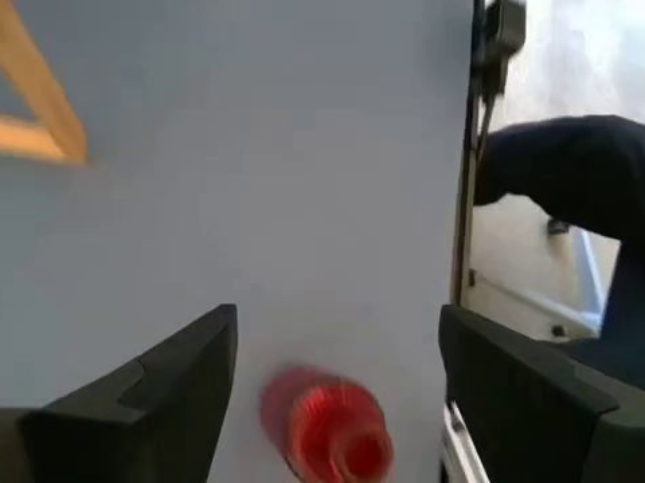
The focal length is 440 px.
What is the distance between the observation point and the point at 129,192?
0.304 m

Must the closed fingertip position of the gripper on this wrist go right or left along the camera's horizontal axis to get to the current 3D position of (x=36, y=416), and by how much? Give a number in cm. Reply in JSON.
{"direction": "left", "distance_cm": 2.8}

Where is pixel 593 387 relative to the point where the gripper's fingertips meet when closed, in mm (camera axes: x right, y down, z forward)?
(37, 2, -43)

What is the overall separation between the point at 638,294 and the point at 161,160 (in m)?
0.813

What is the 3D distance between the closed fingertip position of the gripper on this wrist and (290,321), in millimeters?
218

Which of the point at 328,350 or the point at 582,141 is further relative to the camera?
the point at 582,141

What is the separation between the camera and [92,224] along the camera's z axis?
0.293 meters

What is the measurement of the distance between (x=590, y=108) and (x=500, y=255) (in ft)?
2.455

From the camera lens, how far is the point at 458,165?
0.392 meters

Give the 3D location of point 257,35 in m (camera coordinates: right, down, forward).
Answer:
(-0.054, -0.170, 0.357)

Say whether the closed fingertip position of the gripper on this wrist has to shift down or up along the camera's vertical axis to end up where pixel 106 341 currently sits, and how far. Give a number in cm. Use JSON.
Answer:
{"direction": "down", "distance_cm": 4.7}

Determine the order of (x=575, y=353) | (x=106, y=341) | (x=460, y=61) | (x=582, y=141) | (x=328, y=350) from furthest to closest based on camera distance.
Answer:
(x=582, y=141) → (x=575, y=353) → (x=460, y=61) → (x=328, y=350) → (x=106, y=341)

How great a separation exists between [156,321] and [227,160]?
0.130 m

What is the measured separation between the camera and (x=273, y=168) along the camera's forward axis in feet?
1.116

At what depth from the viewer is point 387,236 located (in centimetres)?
35.8

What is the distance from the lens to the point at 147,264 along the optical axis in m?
0.299

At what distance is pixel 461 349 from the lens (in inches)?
3.74

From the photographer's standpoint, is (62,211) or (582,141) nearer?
(62,211)

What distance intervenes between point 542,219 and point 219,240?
1335 millimetres

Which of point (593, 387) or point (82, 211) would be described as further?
point (82, 211)

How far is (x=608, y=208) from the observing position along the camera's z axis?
85.6 centimetres

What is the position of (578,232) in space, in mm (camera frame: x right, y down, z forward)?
(800, -27, 1407)

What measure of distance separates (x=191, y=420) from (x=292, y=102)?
318mm

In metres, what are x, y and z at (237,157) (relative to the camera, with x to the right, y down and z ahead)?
(-0.066, -0.065, 0.333)

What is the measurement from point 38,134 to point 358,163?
9.30 inches

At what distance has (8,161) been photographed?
0.931 ft

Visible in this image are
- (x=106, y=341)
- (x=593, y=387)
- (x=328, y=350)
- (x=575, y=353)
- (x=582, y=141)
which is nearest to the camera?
(x=593, y=387)
